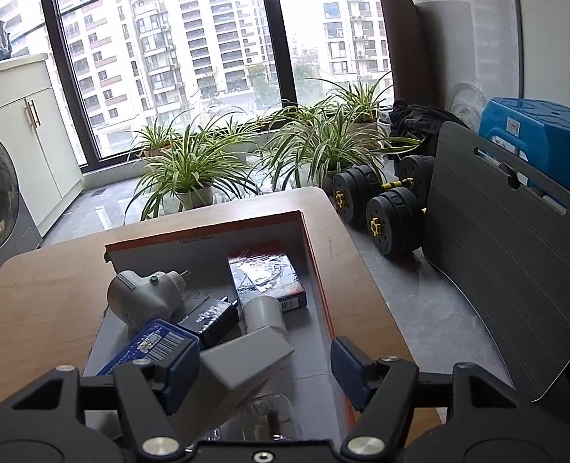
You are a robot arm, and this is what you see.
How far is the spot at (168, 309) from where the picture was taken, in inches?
Roughly 12.0 inches.
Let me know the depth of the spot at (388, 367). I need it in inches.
Roughly 3.6 inches.
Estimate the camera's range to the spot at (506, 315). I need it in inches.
Roughly 24.7 inches.
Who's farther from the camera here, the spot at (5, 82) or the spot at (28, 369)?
The spot at (5, 82).
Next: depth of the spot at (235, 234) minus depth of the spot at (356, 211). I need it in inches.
Roughly -28.7 inches.
